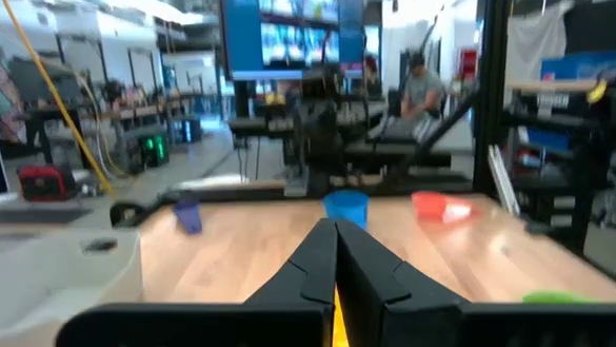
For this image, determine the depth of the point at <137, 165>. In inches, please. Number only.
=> 161.9
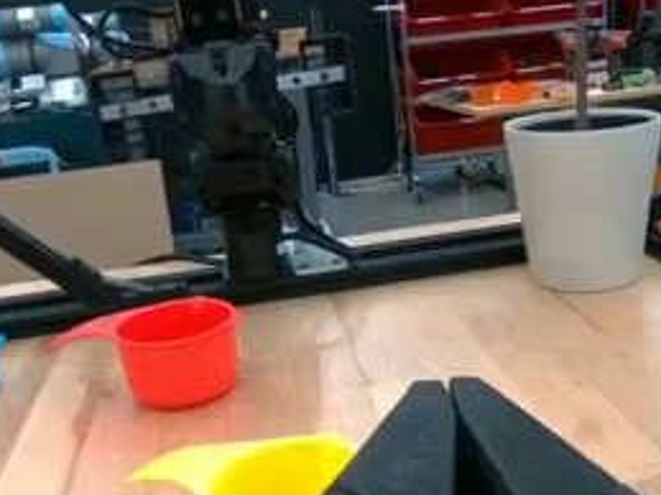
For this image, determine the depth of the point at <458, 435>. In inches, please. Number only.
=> 3.4
